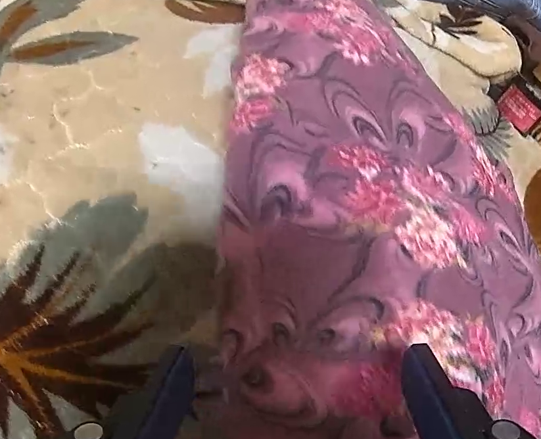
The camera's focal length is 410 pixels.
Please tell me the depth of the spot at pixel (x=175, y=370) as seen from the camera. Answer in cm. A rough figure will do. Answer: Approx. 10 cm
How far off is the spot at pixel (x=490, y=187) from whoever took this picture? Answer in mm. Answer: Approx. 190 mm
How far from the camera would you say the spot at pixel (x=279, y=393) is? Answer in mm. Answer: Approx. 121 mm
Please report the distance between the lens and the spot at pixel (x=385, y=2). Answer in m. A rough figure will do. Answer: Approx. 0.33 m
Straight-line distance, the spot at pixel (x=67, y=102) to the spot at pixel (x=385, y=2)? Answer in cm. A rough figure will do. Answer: Approx. 30 cm
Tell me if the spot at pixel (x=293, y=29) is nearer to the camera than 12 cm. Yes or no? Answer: No
